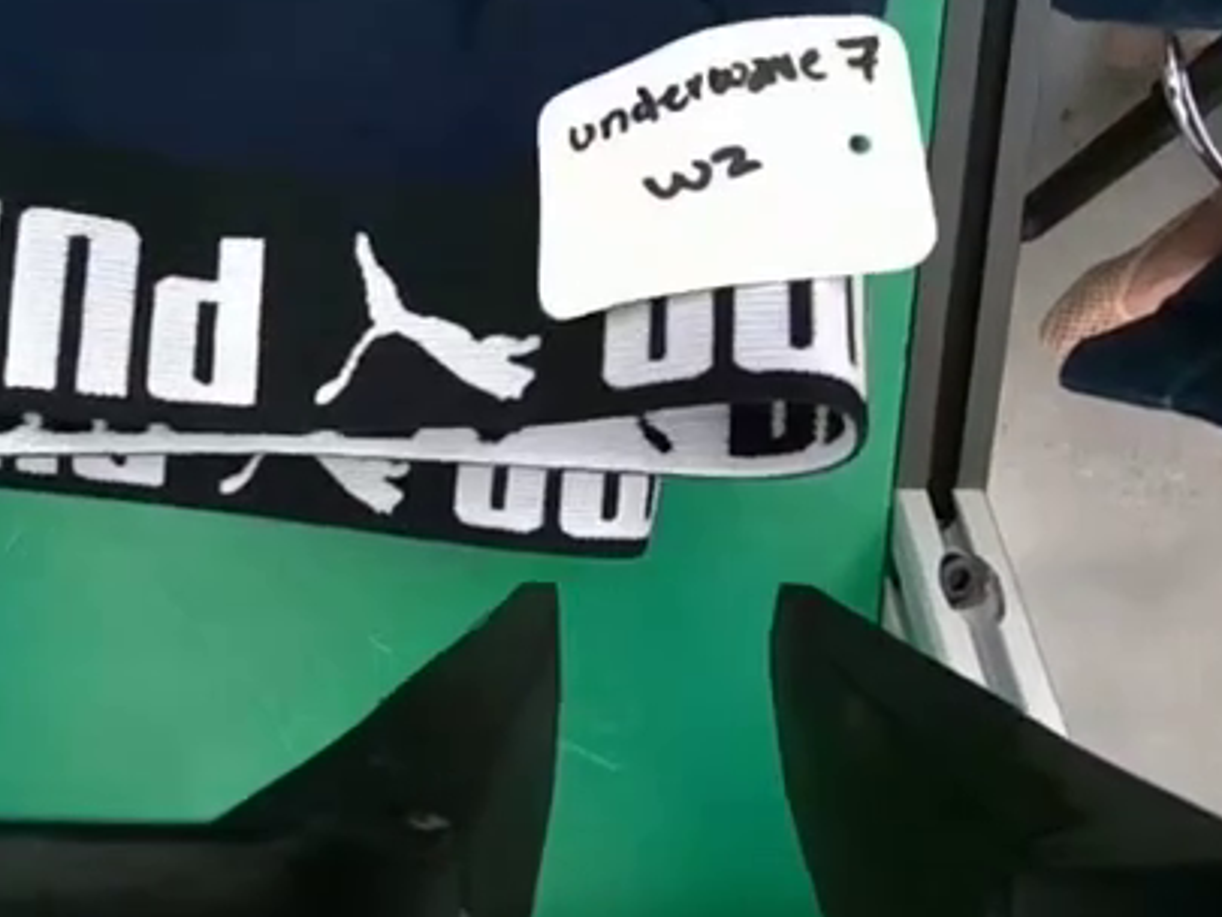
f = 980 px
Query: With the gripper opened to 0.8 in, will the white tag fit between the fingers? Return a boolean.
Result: False
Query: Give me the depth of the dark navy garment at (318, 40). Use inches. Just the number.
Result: 5.9
